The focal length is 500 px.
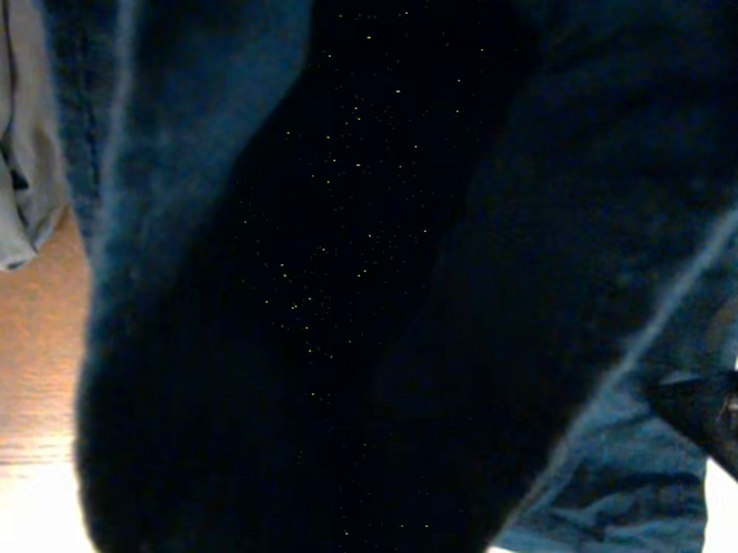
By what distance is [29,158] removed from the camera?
0.828 ft

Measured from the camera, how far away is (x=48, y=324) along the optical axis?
11.78 inches

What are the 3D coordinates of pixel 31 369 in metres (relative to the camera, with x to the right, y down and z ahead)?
(-0.216, 0.060, 0.303)

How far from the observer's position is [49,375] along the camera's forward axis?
30.4 centimetres

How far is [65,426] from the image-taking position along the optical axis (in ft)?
1.015

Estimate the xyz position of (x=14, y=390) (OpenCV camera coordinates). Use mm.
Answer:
(-229, 74, 305)

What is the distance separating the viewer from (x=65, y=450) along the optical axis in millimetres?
313

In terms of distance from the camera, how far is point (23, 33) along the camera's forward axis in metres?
0.247

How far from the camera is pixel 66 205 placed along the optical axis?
28.5 cm

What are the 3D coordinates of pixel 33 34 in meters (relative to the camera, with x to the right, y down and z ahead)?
(-0.176, -0.127, 0.248)

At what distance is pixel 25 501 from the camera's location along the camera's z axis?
0.318 meters

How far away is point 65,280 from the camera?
0.295 m
